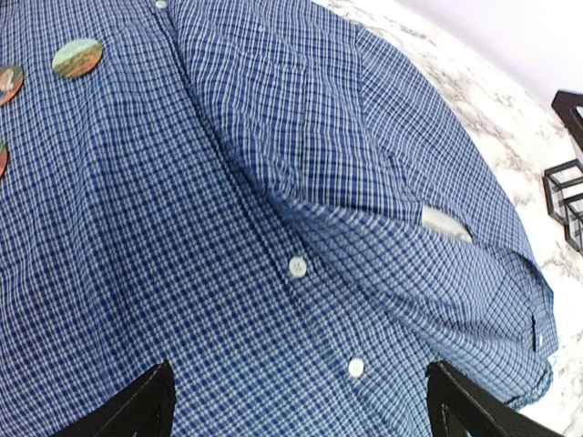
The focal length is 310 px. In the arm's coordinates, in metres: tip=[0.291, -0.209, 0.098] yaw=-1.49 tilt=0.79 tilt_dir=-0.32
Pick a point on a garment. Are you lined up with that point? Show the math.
Garment: pixel (240, 137)
Where the gripper would land, going straight down: (245, 352)
Offset right in the image ≈ -0.011 m
Offset up in the image ≈ 0.138 m
Image right, in the arm's axes = (cos(yaw), sin(yaw)) = (cos(-1.49), sin(-1.49)) = (0.081, -0.997)
Image up, in the arm's axes = (-sin(yaw), cos(yaw)) = (0.997, 0.081)
Move = offset right · image right + offset up · image up = -0.011 · (0.081, -0.997) + 0.138 · (0.997, 0.081) = (0.137, 0.022) m
Target = tip + move = (0.291, -0.209) + (0.137, 0.022) = (0.428, -0.187) m
Distance to move = √(0.137² + 0.022²) = 0.139 m
Lined up (within 0.02 m)? 0.139 ≥ 0.02, so no
